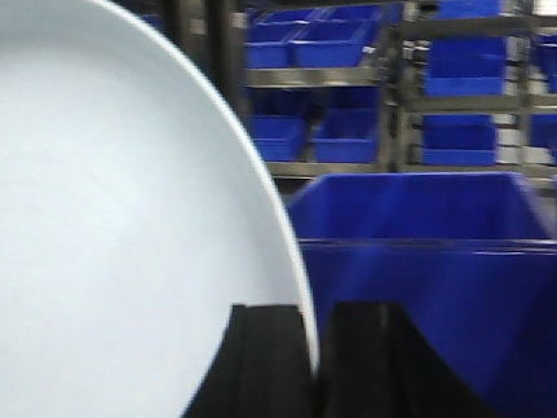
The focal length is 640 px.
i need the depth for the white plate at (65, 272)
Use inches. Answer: 6.5 inches
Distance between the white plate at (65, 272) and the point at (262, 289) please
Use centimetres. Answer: 5.5 centimetres
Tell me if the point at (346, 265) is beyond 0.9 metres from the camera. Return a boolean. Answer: false
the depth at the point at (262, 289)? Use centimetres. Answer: 14.4 centimetres
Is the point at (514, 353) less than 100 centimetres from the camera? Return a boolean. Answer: true
